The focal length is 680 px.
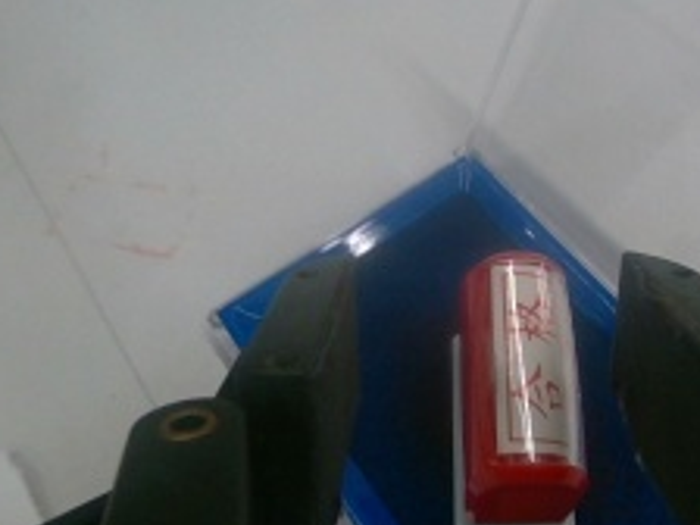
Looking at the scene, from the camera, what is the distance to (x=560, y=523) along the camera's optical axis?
0.122 metres

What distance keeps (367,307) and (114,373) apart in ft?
0.240

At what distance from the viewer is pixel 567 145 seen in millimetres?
207

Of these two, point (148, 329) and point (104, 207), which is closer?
point (148, 329)

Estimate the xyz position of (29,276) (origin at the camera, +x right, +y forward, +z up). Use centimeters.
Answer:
(-9.4, 21.2, -0.4)

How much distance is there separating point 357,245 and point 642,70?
0.388ft

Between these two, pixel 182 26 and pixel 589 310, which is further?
pixel 182 26

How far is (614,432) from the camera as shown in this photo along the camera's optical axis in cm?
14.7

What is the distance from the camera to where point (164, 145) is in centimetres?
23.0

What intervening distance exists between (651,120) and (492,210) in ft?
0.232

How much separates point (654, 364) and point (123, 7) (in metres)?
0.246

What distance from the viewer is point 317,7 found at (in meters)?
0.253

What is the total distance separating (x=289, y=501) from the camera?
7.7 cm

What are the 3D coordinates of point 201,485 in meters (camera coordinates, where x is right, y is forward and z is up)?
(-0.013, 0.062, -0.020)

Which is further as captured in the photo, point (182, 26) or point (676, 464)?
point (182, 26)

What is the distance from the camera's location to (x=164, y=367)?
0.626 feet

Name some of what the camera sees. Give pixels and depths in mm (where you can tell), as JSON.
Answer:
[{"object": "blue-lined case", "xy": [407, 320], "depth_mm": 169}, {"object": "red cylindrical stamp", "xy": [523, 379]}]

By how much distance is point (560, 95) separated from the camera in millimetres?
217
